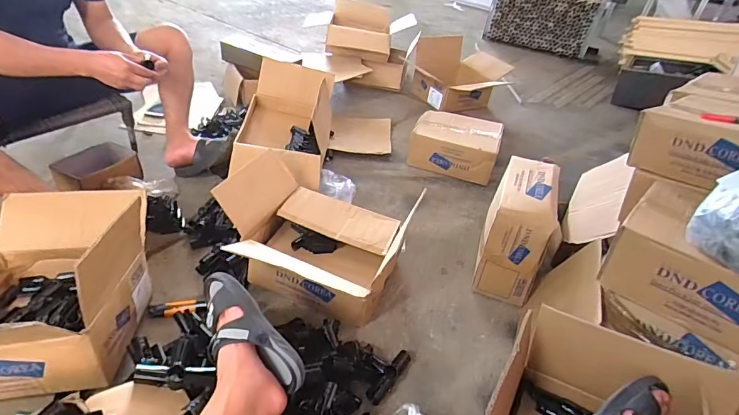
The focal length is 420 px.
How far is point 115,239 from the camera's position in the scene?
810 millimetres

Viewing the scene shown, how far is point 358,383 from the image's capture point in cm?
89.0

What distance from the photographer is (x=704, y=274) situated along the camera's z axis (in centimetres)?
73.0

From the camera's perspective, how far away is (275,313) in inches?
39.55

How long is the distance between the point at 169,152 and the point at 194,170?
10.0 cm

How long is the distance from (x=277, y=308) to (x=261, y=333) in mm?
306

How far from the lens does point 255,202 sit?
1.05 meters

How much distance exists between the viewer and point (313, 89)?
1.55 metres

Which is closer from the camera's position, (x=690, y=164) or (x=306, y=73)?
(x=690, y=164)

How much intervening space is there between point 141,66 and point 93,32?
1.355ft

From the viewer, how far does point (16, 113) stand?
3.805 ft

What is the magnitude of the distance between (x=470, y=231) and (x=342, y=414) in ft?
2.66

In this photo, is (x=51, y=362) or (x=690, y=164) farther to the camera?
(x=690, y=164)

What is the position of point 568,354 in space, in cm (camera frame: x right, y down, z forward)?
(35.8, 26.5, 75.5)

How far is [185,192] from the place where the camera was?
1.36 m

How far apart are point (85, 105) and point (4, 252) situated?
0.56 meters

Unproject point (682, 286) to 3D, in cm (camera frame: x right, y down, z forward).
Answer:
(56.7, 14.2, 75.9)

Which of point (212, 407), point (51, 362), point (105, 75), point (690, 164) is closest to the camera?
point (212, 407)

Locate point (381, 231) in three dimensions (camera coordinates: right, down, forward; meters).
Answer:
(0.033, 0.065, 1.128)

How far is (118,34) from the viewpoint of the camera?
4.536 feet

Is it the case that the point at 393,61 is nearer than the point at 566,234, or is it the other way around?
the point at 566,234

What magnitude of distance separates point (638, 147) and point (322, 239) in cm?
83.1

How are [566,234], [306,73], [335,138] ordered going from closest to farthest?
[566,234]
[306,73]
[335,138]
